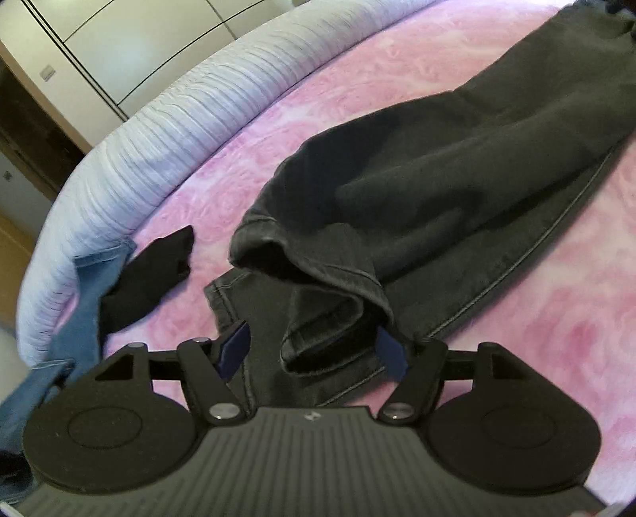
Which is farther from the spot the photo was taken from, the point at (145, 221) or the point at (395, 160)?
The point at (145, 221)

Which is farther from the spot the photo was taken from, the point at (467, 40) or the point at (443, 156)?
The point at (467, 40)

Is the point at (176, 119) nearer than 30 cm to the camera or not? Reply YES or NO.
NO

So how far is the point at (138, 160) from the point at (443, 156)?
43.0 cm

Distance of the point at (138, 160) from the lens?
38.5 cm

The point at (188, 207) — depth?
37.5 cm

